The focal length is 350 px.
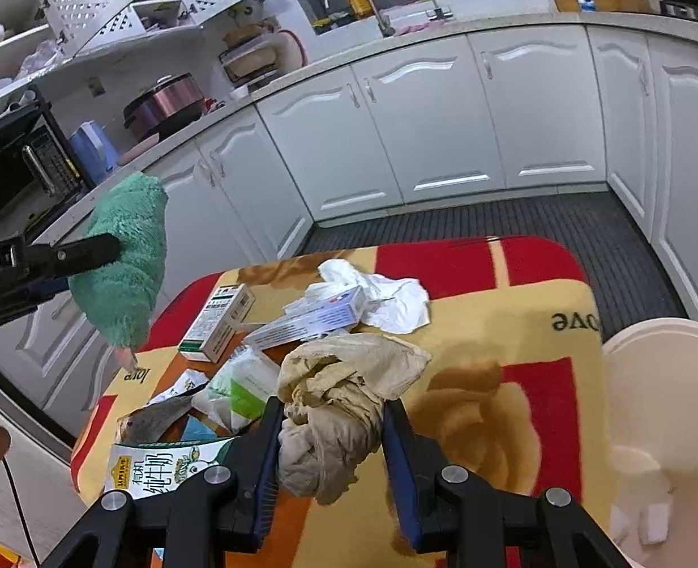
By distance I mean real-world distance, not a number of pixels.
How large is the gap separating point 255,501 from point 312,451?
0.098 ft

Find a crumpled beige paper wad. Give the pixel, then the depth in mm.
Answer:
[341,405], 106 mm

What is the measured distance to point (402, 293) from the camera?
0.315 metres

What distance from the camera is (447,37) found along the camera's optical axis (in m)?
0.991

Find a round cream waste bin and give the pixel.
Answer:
[692,451]

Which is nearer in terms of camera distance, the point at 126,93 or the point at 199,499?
the point at 199,499

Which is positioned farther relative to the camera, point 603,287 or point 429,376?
point 603,287

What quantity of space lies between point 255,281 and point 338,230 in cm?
121.4

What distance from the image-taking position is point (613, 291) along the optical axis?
81.5 cm

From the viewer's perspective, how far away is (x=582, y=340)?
22.1cm

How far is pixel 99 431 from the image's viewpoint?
1.124 ft

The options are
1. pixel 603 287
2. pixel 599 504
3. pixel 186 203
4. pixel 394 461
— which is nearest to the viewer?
pixel 394 461

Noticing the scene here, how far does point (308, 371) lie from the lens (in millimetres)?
115

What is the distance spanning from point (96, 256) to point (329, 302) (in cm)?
19.3

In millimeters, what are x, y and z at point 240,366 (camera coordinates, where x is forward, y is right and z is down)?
(243, -79, 60)

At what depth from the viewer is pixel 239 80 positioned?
5.314 ft

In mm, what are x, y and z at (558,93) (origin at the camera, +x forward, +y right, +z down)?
(989, 781, -729)

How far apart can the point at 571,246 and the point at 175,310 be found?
3.840 ft

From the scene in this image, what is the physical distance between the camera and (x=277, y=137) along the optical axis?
4.731 feet
